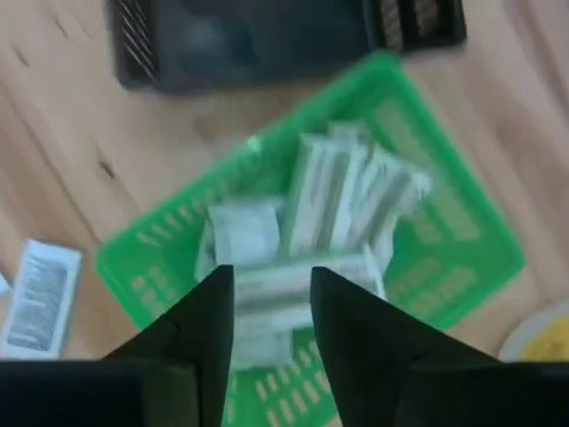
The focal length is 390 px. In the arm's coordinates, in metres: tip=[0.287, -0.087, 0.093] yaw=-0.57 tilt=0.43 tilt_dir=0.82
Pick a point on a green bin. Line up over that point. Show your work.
Green bin: at (449, 256)
Spot straight below the gripper: (248, 264)
Error right in the picture ~ 0.106 m
Error up in the picture ~ 0.004 m
Picture right, in the arm's axes = (cos(yaw), sin(yaw)) = (cos(-0.57), sin(-0.57)) = (0.842, -0.540)
Picture up, in the arm's axes = (-sin(yaw), cos(yaw)) = (0.540, 0.842)
Move = error right * picture right + error up * picture up = 0.106 * (0.842, -0.540) + 0.004 * (0.540, 0.842) = (0.091, -0.054) m
Goal = tip + move = (0.287, -0.087) + (0.091, -0.054) = (0.378, -0.141) m
Length of the move = sqrt(0.091**2 + (-0.054)**2) = 0.106 m
Lined up before moving (within 0.02 m)? 0.106 >= 0.02, so no
